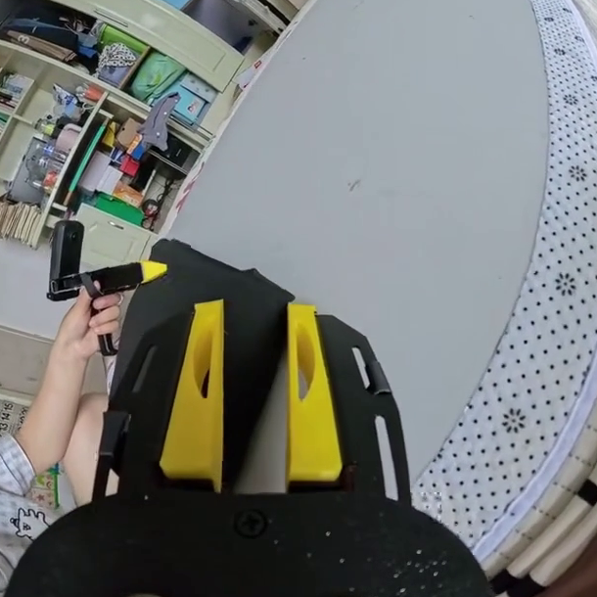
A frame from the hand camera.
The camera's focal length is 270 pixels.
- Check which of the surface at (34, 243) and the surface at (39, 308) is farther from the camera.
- The more distant is the surface at (39, 308).
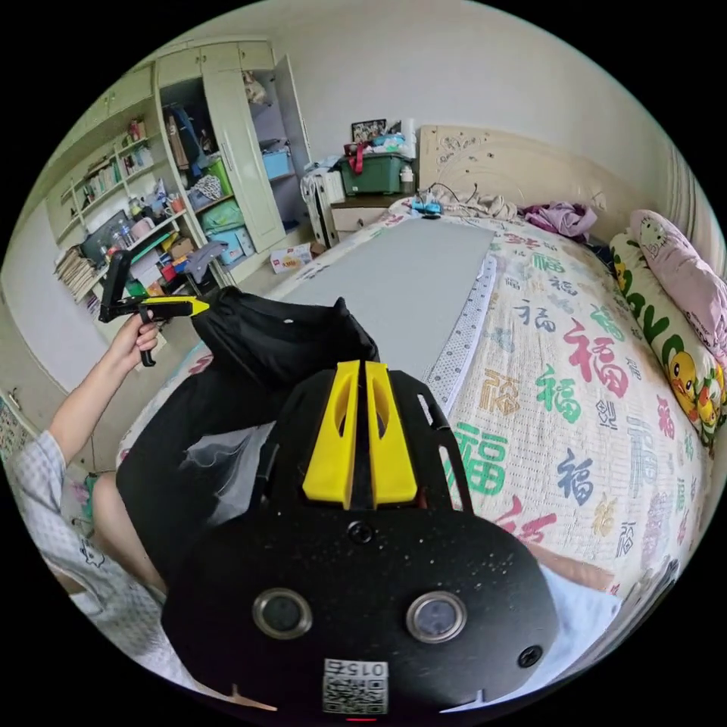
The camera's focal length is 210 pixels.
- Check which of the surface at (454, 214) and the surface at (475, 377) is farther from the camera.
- The more distant is the surface at (454, 214).
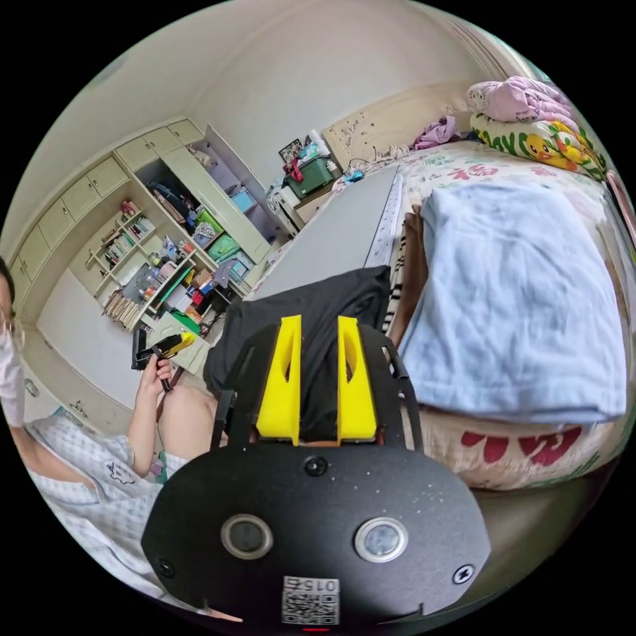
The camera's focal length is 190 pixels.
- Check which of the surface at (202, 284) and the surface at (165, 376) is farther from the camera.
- The more distant is the surface at (202, 284).
